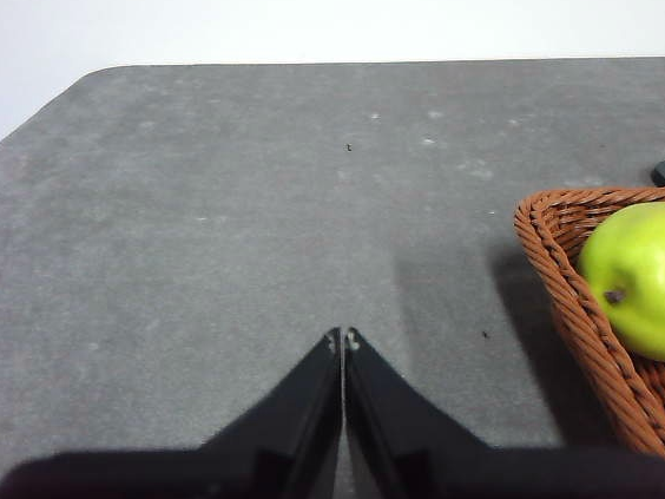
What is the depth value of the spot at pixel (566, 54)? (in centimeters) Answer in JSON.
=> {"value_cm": 73.3}
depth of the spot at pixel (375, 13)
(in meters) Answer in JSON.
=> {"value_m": 0.704}
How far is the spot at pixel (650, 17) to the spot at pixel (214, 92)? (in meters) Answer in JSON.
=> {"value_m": 0.582}
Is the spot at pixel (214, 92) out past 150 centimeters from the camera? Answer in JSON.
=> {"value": false}
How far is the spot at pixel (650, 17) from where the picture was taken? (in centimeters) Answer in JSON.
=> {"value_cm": 70.3}
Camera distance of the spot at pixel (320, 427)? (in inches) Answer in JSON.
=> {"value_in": 3.8}
